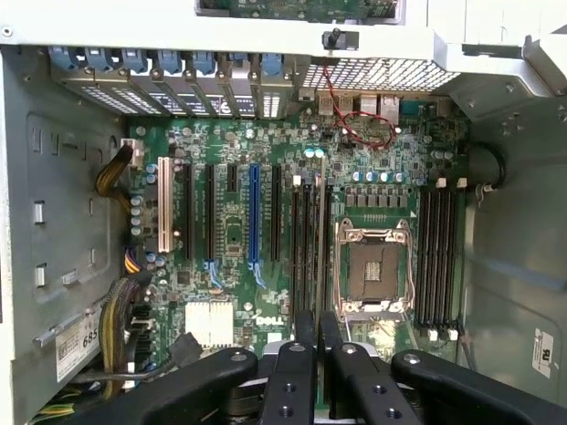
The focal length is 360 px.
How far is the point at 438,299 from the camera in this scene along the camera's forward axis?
357mm

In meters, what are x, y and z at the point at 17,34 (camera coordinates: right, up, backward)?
(-0.132, 0.089, -0.180)

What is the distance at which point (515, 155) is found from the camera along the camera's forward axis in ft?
0.94

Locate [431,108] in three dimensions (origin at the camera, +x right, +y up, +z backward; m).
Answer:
(0.142, 0.099, -0.344)

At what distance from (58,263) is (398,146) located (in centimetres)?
29.8

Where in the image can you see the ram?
(320,242)

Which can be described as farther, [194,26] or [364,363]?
[194,26]

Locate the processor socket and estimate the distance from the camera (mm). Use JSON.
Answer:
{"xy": [372, 272], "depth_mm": 352}

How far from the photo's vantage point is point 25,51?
0.655 feet

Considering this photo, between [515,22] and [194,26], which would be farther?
[515,22]

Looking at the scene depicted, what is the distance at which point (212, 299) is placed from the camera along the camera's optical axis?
34.5 centimetres

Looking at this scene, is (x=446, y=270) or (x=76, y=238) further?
(x=446, y=270)

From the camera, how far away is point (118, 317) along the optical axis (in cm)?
26.4

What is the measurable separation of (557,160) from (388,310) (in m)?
0.19

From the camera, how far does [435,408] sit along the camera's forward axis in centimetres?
9.5

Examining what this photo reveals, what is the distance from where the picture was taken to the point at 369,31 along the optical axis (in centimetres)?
19.0

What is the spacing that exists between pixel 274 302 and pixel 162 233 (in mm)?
125

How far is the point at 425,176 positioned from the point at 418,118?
57mm

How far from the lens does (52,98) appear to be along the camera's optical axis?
0.741 ft
